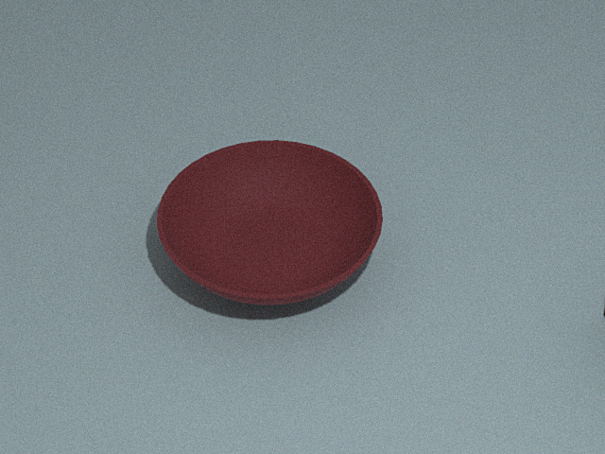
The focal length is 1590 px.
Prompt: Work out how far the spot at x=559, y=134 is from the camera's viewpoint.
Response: Close to 996 millimeters.

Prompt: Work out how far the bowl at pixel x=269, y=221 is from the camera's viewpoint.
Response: Close to 935 millimeters.

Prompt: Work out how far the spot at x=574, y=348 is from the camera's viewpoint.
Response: Close to 870 millimeters.

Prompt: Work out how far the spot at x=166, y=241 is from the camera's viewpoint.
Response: Close to 884 millimeters.

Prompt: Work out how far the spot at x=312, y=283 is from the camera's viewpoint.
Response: Close to 898 millimeters.

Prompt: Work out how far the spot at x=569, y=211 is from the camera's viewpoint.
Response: Close to 947 millimeters.

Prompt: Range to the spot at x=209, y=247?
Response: I'd estimate 919 millimeters.

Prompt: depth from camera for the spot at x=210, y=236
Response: About 924 millimeters.

